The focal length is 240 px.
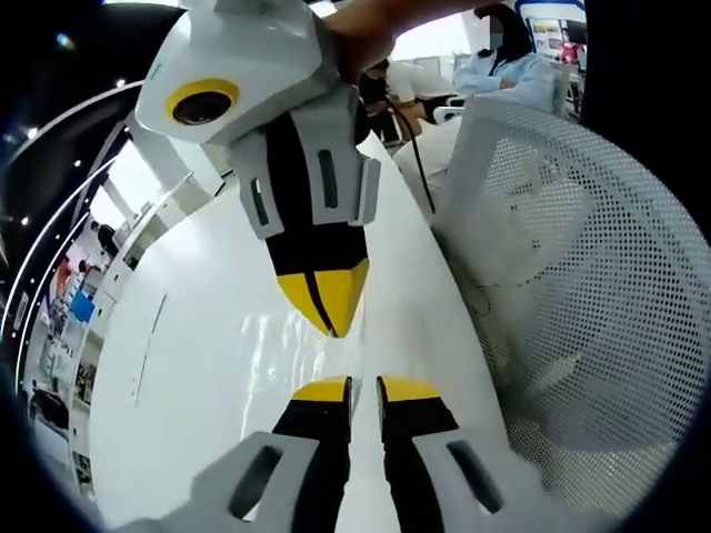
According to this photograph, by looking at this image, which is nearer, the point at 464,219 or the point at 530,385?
the point at 530,385

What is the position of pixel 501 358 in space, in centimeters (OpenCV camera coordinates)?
(12.1, 7.8, 16.9)

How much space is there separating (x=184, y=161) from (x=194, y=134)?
159.23 inches

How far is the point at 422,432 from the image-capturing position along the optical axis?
0.208 feet

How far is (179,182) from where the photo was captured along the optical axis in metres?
2.652

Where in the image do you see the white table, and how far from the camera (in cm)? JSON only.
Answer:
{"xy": [189, 379], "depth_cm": 24.6}

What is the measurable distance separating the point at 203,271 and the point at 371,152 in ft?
1.488

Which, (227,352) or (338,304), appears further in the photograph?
(227,352)

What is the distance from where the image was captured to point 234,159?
113 mm

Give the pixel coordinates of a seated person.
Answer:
(504, 67)

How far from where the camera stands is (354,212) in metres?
0.112

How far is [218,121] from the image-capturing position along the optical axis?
7.4 centimetres

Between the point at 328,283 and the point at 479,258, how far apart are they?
16.3 cm

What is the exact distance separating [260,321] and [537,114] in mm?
361

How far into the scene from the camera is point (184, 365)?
0.264 meters

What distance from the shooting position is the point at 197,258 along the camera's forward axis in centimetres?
47.1

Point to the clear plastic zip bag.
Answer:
[270,337]

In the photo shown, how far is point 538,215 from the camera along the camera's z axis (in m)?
0.145

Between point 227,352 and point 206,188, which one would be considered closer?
point 227,352

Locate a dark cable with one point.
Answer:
(417,156)

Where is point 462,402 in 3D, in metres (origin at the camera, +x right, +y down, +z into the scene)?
(0.079, 0.105, 0.151)
